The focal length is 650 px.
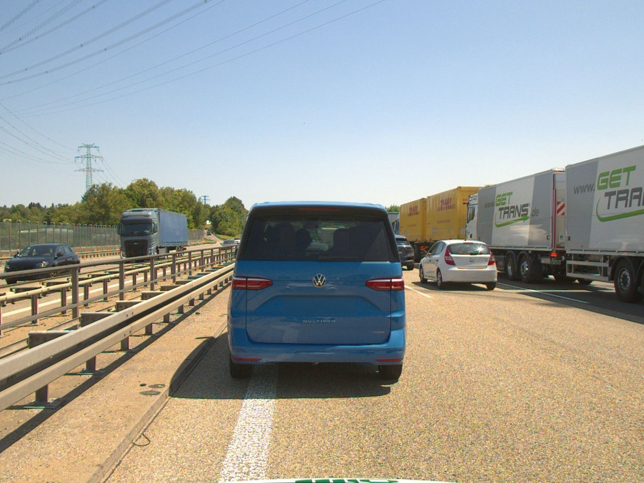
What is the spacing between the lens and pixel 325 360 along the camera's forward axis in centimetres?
624

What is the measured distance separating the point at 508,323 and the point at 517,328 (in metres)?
0.69

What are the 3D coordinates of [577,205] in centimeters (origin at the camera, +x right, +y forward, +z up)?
(744, 1900, 100)

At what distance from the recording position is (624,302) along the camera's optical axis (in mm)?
16046

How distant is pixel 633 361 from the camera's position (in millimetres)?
8347

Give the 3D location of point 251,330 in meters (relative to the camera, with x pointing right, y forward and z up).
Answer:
(-0.69, 6.33, -0.83)

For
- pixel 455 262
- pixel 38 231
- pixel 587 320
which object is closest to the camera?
pixel 587 320

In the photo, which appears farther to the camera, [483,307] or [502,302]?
[502,302]

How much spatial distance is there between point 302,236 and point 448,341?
4102 mm

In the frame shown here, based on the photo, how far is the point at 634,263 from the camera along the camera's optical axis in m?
16.0

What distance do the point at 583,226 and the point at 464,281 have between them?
12.0ft

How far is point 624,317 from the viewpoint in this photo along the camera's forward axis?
42.6 ft

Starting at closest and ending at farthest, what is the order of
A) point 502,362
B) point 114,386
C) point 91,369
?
point 114,386
point 91,369
point 502,362

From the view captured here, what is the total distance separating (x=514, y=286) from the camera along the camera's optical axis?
69.4ft

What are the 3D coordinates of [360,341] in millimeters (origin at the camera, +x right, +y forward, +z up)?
(377, 6338, -927)

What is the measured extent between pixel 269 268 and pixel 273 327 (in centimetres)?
55

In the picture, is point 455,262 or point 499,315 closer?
point 499,315

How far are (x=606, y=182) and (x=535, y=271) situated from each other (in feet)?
19.9

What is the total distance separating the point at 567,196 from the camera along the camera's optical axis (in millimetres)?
19462

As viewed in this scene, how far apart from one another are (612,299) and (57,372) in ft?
49.7

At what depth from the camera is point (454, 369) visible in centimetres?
776

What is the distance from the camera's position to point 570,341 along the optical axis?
32.5ft

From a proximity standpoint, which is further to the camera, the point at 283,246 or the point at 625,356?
the point at 625,356
